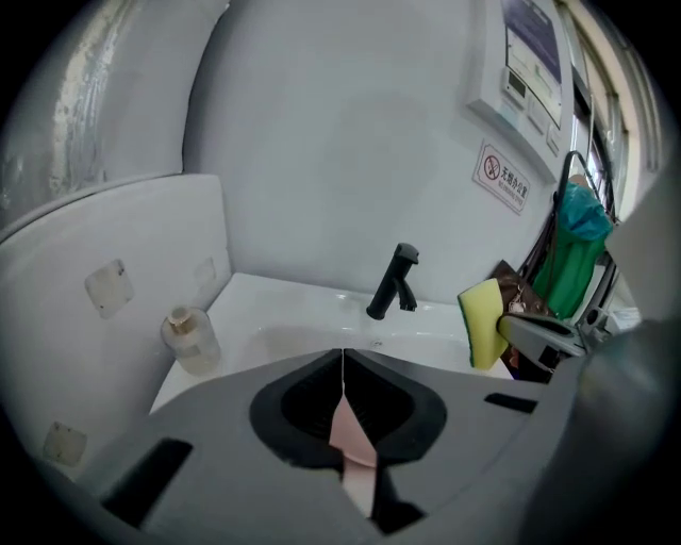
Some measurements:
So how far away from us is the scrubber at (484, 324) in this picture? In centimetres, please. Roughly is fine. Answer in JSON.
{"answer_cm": 14}
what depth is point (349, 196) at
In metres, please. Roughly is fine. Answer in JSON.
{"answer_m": 0.33}
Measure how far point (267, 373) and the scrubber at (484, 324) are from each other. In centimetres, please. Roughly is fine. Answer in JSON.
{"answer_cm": 20}
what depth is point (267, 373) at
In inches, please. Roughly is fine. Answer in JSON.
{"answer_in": 3}
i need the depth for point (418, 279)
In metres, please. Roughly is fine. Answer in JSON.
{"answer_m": 0.44}
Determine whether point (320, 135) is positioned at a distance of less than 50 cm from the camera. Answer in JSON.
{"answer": true}
